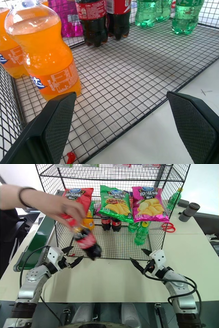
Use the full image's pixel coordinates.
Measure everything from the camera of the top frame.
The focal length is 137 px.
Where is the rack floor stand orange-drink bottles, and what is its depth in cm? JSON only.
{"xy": [45, 58], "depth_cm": 16.1}
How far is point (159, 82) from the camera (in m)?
0.240
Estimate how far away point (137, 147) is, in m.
0.163
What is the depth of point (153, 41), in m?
0.357
